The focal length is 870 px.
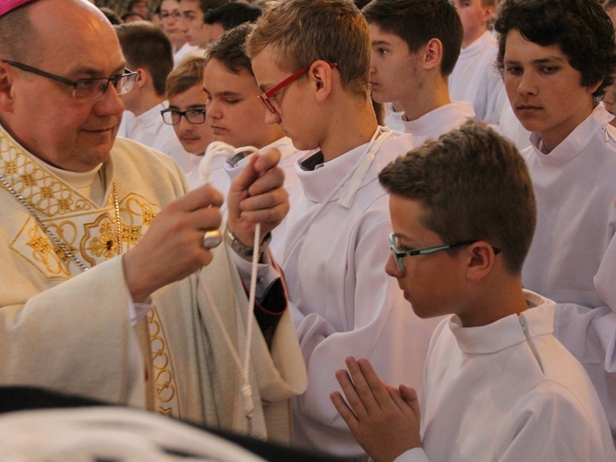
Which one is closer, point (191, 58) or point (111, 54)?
point (111, 54)

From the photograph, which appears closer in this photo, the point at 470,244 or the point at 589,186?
the point at 470,244

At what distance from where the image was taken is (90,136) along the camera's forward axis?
255 centimetres

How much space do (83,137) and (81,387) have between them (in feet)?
2.55

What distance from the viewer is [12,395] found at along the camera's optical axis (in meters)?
1.05

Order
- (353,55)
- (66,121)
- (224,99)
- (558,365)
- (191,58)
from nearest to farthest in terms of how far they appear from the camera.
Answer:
1. (558,365)
2. (66,121)
3. (353,55)
4. (224,99)
5. (191,58)

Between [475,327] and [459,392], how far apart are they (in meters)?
0.18

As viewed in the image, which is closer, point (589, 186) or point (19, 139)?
point (19, 139)

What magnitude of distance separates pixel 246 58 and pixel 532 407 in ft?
7.61

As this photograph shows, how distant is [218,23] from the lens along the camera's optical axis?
241 inches

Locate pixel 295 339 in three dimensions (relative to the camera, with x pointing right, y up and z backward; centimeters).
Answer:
(-4, -32, -252)

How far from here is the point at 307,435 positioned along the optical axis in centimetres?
284

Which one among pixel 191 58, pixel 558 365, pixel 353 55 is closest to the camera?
pixel 558 365

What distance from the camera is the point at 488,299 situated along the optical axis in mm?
2246

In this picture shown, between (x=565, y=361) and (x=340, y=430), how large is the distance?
0.89m

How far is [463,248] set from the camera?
88.6 inches

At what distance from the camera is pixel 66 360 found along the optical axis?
2.14m

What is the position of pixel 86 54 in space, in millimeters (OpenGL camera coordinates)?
(-641, 511, -2504)

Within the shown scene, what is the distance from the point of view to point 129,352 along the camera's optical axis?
7.08 feet

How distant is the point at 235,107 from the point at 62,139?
4.82 ft

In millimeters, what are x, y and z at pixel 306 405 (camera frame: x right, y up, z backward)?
(-6, -564, -2807)

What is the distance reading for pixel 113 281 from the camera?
216 centimetres

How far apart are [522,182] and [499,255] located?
0.21 metres
